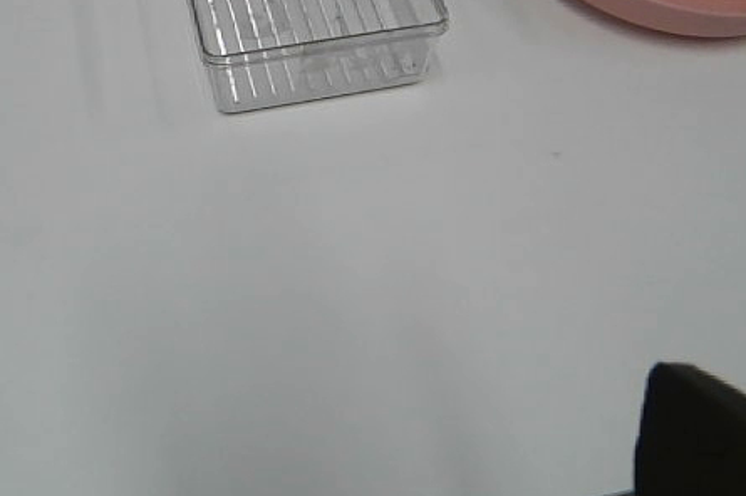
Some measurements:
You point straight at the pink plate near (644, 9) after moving 20.5 cm to the right and 0.9 cm up.
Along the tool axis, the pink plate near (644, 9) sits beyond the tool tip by 39.4 cm.
